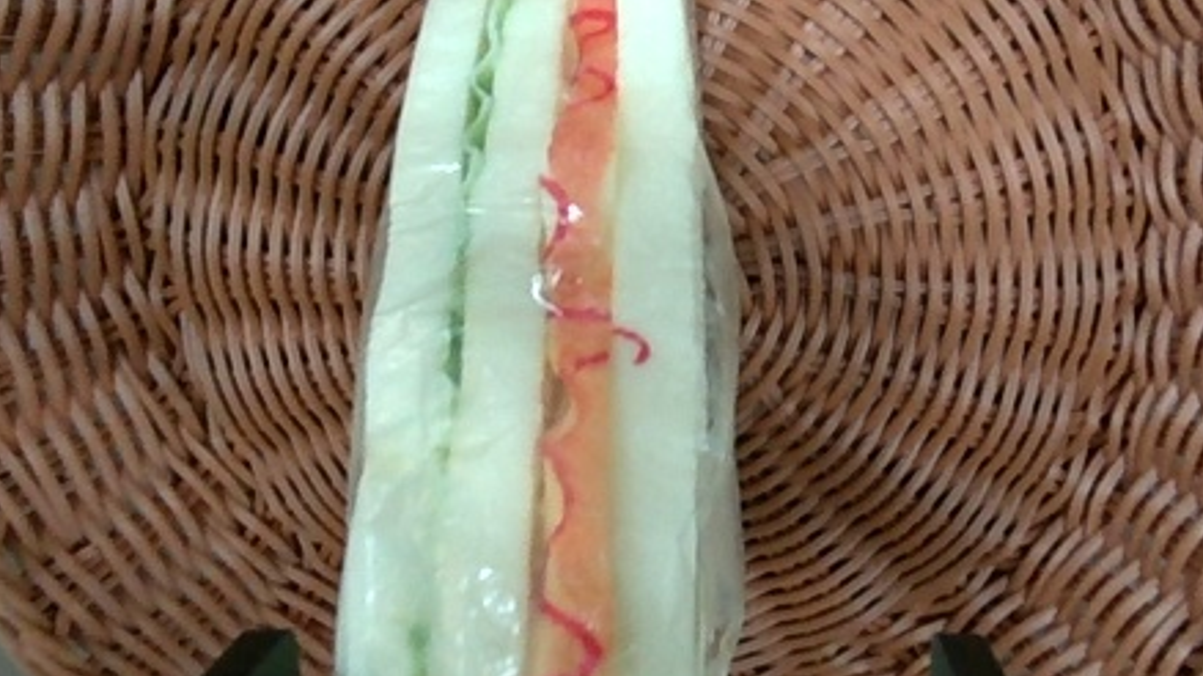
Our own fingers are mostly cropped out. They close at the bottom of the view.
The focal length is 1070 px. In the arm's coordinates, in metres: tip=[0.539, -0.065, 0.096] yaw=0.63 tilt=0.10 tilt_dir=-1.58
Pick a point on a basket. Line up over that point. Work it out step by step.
Basket: at (1083, 108)
Going straight down, the gripper lands at: (623, 649)
Gap right in the picture ≈ 0.087 m
Gap up in the picture ≈ 0.077 m
Picture right, in the arm's axes = (cos(yaw), sin(yaw)) = (cos(0.63), sin(0.63)) = (0.808, 0.589)
Picture up, in the arm's axes = (-sin(yaw), cos(yaw)) = (-0.589, 0.808)
Move = gap right * picture right + gap up * picture up = 0.087 * (0.808, 0.589) + 0.077 * (-0.589, 0.808) = (0.025, 0.113) m
Goal = tip + move = (0.539, -0.065) + (0.025, 0.113) = (0.564, 0.048) m
Distance to move = sqrt(0.025^2 + 0.113^2) = 0.116 m
Lined up before moving (within 0.02 m)? 0.116 >= 0.02, so no
